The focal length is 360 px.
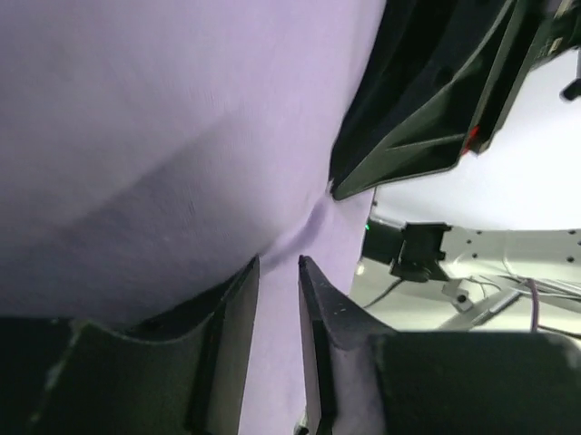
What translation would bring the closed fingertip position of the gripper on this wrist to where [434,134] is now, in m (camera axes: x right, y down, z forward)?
(0.087, -0.066, 0.049)

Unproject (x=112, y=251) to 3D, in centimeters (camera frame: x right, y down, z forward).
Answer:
(-4.5, 0.8, 8.9)

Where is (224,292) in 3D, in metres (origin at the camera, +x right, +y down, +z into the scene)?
(-0.018, 0.021, 0.101)

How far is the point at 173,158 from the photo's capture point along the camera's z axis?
97 mm

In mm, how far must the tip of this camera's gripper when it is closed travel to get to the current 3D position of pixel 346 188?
69

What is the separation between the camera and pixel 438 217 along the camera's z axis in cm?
87.7

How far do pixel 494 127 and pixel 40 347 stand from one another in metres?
0.23

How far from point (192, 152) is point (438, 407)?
0.295ft

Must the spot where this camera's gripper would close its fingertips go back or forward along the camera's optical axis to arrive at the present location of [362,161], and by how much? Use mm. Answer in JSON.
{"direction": "forward", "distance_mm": 38}

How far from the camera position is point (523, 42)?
0.549 feet

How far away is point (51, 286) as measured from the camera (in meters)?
0.08

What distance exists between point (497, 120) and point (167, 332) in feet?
0.68

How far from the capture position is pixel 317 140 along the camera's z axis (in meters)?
0.17

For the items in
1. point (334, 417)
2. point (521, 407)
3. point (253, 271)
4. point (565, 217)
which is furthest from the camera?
point (565, 217)

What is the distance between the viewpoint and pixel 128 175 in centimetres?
8.6

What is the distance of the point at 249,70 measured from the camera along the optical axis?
11.0cm

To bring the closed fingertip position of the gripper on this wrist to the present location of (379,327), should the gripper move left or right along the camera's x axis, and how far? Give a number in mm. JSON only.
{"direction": "right", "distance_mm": 26}

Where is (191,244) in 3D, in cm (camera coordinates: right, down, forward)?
(-3.1, 0.8, 11.4)

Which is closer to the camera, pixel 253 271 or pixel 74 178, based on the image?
pixel 74 178

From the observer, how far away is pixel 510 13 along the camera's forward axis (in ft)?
0.49

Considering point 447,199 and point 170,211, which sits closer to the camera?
point 170,211

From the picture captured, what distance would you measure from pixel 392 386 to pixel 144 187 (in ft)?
0.26

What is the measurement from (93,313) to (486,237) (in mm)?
500

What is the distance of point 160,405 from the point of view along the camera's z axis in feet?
0.18

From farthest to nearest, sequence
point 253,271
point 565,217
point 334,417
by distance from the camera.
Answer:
point 565,217
point 253,271
point 334,417

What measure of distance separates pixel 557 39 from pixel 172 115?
21.6 centimetres

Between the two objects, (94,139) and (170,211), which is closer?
(94,139)
